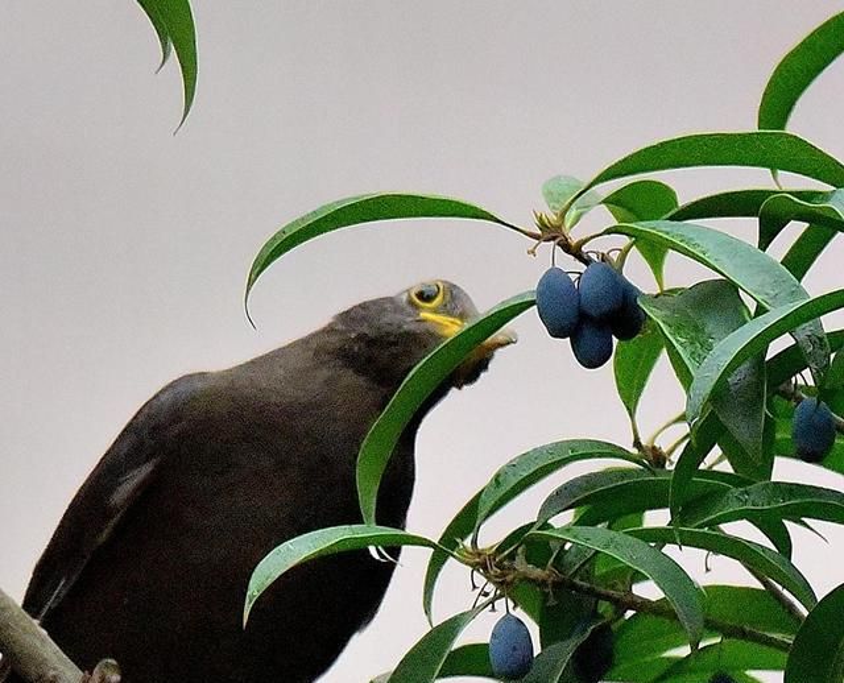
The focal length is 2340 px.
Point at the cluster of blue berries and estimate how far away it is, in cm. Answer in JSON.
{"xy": [590, 310], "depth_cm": 59.0}
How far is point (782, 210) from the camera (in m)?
0.585
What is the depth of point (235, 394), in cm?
89.6
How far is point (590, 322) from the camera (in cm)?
59.2
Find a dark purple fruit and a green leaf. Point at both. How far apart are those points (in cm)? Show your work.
Dark purple fruit: at (558, 302), depth ≈ 59.0 cm
Green leaf: at (361, 216), depth ≈ 61.4 cm
Gap across the image ≈ 5.5 cm
Depth gap = 61.4 − 59.0 = 2.4 cm
Straight-line distance = √(gap across the image² + depth gap²) = √(5.5² + 2.4²) = 6.0 cm
